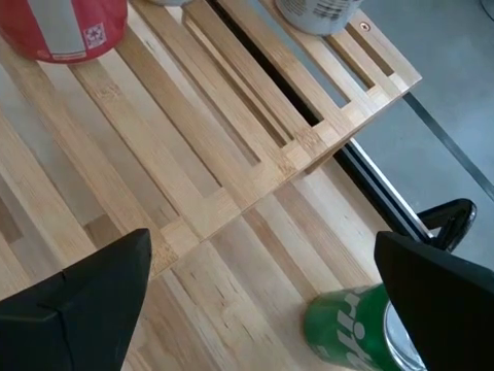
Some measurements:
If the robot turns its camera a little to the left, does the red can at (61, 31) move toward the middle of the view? yes
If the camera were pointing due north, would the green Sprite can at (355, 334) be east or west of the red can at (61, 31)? east
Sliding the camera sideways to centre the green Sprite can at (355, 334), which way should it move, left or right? right
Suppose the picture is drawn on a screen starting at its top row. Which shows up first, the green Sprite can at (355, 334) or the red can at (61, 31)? the red can
